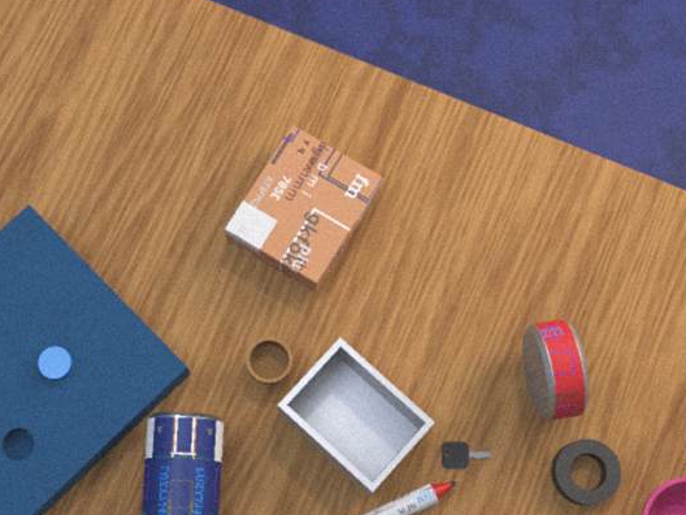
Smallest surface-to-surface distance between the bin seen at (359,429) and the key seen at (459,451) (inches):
0.8
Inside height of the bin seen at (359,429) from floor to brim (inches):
2.1
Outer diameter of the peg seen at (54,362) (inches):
1.1
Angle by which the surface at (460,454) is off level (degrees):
0
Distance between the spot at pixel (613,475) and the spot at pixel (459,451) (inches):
5.3
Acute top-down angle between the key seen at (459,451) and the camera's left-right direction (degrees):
0
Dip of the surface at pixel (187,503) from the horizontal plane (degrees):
15
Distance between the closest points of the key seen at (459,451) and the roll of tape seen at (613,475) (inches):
2.1
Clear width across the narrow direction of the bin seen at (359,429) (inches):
2.7
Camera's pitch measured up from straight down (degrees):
15
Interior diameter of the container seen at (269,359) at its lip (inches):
1.4
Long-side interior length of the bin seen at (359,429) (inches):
3.8
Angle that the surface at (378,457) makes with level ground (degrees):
0
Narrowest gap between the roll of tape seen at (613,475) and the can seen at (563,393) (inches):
0.9
